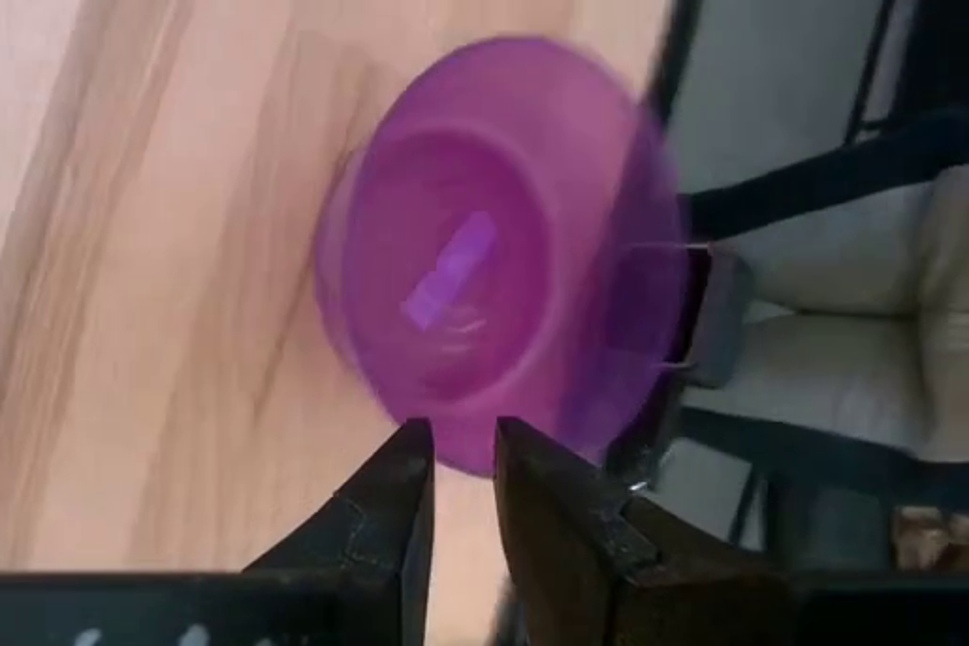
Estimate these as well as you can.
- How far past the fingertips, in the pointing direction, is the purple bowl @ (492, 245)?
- 0.110 m
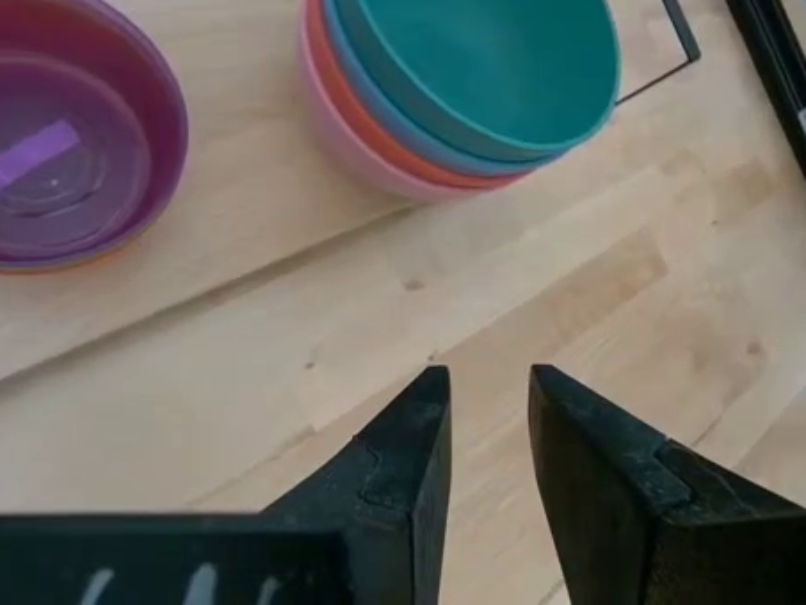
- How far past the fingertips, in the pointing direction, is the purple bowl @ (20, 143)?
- 0.151 m
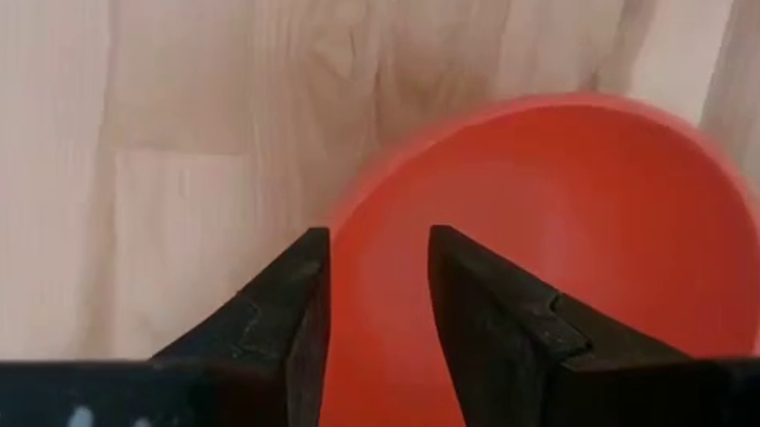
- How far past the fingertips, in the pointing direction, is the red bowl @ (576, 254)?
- 0.088 m
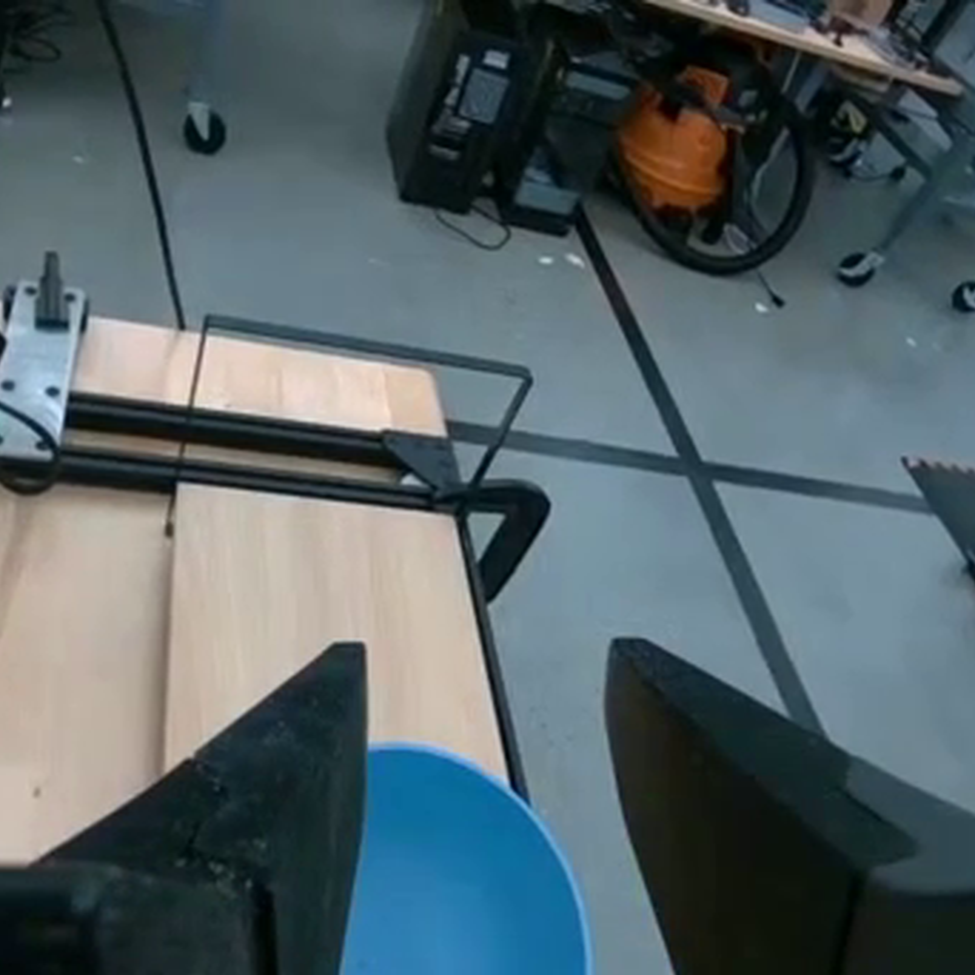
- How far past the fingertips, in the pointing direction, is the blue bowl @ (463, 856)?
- 0.234 m
